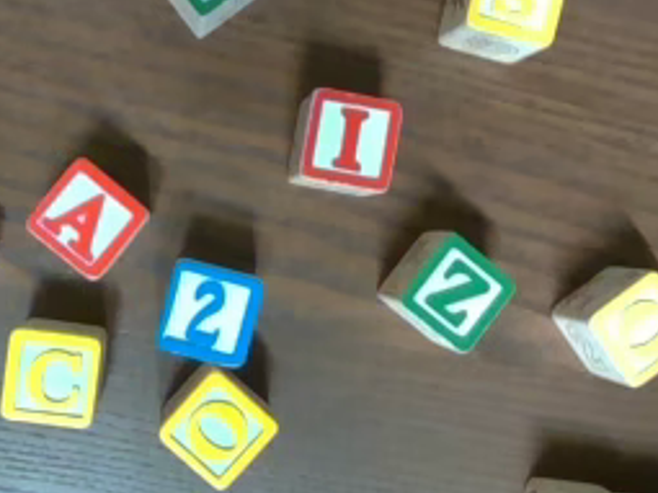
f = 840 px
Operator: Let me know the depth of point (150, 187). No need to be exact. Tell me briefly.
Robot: 295 millimetres from the camera.
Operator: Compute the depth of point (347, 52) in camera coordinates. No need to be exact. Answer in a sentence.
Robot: I'd estimate 308 millimetres.
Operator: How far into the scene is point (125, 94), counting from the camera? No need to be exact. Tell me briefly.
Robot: 293 millimetres or so.
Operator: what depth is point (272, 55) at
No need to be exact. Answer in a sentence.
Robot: I'd estimate 303 millimetres.
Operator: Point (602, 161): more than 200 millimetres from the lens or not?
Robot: yes
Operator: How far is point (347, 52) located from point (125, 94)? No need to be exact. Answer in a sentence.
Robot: I'd say 81 millimetres.
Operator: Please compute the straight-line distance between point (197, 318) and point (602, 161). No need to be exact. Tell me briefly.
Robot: Around 163 millimetres, point to point.
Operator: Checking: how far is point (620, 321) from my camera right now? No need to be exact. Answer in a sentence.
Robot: Its depth is about 296 millimetres.
